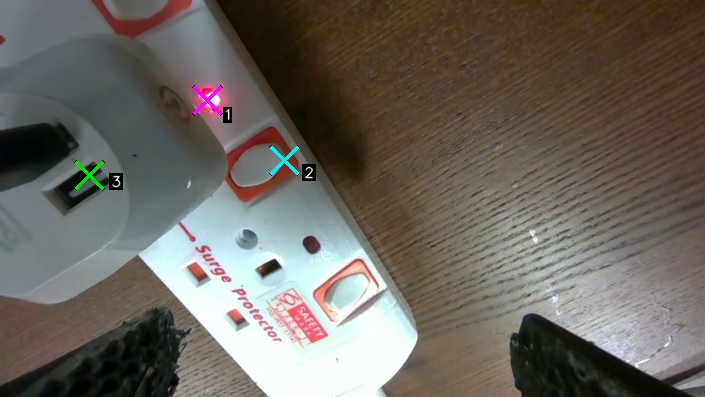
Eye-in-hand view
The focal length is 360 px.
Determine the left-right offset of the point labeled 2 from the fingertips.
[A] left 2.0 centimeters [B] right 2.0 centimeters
[A] left 2.0 centimeters
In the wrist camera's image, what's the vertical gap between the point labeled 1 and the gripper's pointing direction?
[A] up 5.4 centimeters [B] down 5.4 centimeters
[A] up 5.4 centimeters
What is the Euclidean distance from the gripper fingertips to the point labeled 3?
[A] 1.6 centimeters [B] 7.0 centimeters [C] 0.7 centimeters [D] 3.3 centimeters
[B] 7.0 centimeters
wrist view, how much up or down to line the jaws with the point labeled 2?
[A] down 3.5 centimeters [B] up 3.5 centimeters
[B] up 3.5 centimeters
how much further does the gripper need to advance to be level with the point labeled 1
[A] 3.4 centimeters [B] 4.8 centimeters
[A] 3.4 centimeters
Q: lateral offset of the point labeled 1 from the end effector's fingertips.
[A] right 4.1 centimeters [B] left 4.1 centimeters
[B] left 4.1 centimeters
